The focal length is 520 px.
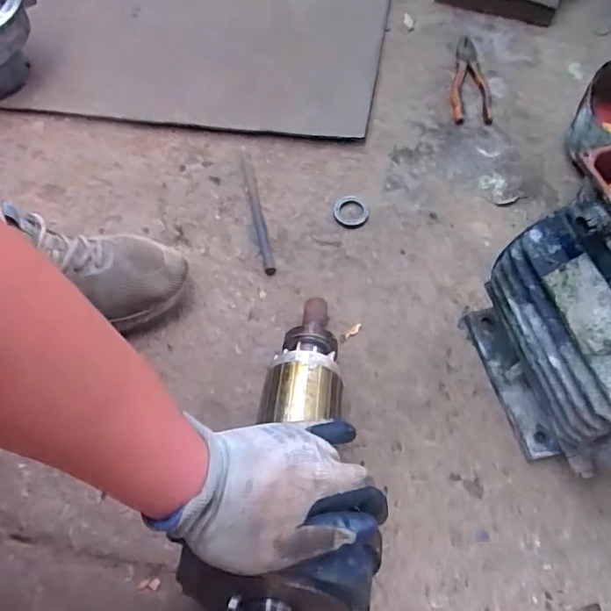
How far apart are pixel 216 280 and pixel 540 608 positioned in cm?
49.2

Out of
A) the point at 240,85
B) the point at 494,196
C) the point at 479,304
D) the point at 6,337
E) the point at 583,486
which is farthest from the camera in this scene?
the point at 240,85

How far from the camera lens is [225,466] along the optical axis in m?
0.344

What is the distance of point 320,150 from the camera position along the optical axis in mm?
751

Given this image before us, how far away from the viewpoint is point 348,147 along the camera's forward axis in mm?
752

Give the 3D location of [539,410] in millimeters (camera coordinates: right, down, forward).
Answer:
(250, 112, 556)

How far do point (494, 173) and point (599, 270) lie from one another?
1.050 ft

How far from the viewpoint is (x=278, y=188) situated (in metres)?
0.731

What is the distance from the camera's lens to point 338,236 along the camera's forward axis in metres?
0.689

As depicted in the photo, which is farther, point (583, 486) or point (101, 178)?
point (101, 178)

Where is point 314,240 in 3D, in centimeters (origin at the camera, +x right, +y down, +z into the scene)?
(1.2, -8.7, 68.9)

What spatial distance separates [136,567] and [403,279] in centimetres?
43.4

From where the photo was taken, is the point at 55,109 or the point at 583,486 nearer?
the point at 583,486

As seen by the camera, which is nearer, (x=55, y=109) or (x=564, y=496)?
(x=564, y=496)

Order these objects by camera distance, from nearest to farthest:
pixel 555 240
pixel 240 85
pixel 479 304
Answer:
pixel 555 240
pixel 479 304
pixel 240 85

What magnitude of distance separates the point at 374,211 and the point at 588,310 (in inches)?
12.96

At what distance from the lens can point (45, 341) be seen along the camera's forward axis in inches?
8.27

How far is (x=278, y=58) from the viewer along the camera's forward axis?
917 millimetres

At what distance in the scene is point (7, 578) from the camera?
1.646 feet

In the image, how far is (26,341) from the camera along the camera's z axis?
20.3 centimetres

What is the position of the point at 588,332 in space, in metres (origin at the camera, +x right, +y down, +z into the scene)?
(0.236, 0.022, 0.433)

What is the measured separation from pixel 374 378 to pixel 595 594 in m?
0.288

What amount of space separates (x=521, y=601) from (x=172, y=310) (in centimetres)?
48.4
